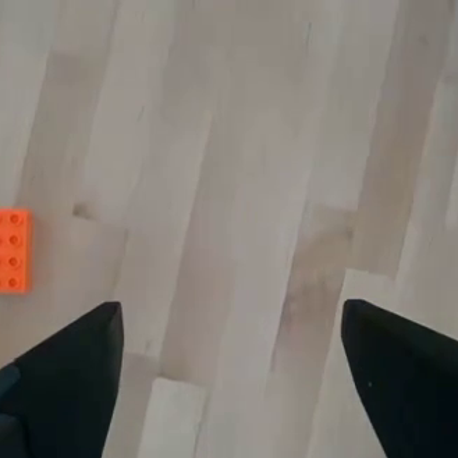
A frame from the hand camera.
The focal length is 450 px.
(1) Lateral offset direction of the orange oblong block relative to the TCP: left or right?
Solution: left
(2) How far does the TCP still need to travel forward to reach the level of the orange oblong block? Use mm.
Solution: 233
